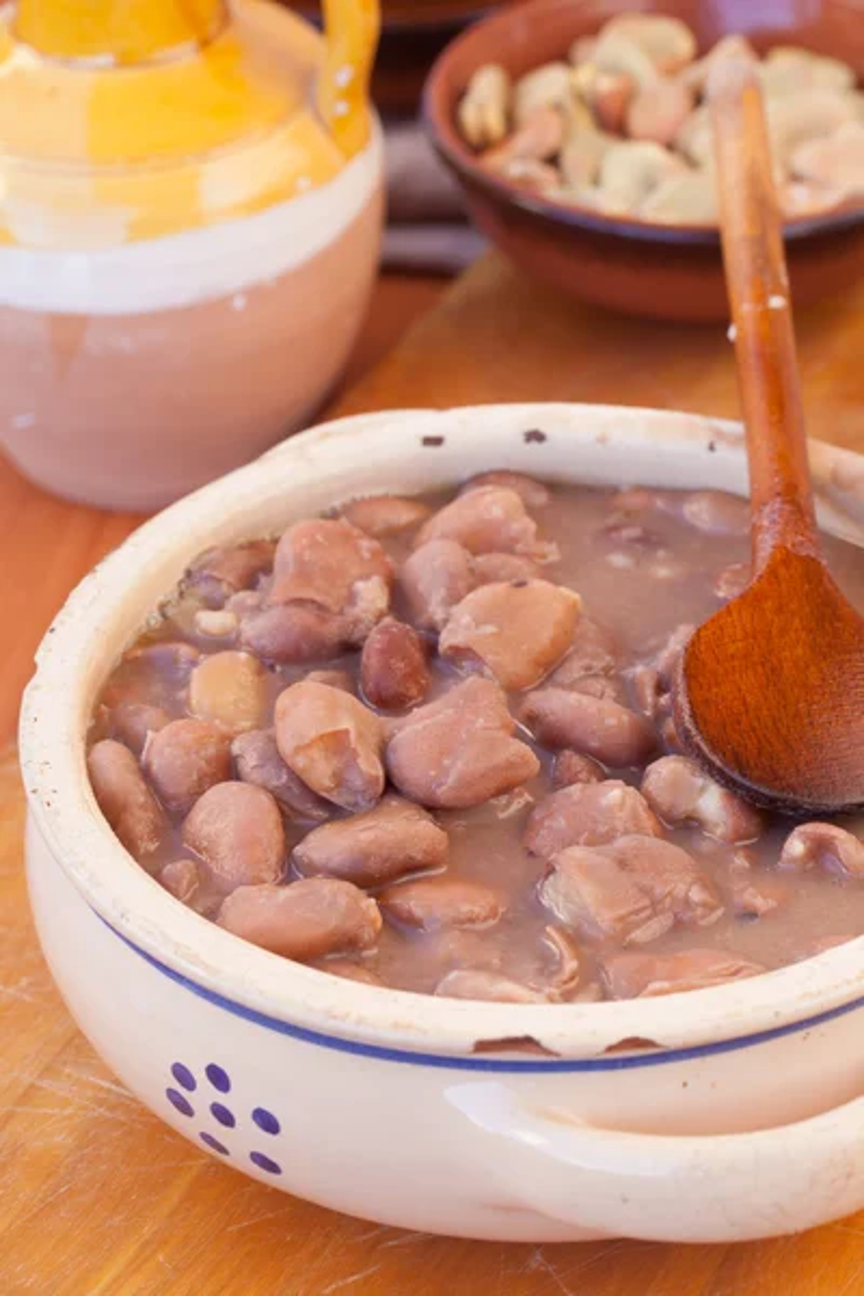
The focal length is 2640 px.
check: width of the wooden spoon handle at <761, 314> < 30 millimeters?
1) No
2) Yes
2
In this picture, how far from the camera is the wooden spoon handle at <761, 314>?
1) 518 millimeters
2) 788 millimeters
1
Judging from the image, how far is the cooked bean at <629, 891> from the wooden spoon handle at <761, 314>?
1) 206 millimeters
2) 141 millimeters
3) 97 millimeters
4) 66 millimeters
2
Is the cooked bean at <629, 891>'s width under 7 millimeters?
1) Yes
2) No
2
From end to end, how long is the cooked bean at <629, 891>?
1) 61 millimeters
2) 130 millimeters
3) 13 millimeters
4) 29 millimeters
4
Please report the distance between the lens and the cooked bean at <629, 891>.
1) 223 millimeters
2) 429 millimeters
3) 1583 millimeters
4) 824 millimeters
2
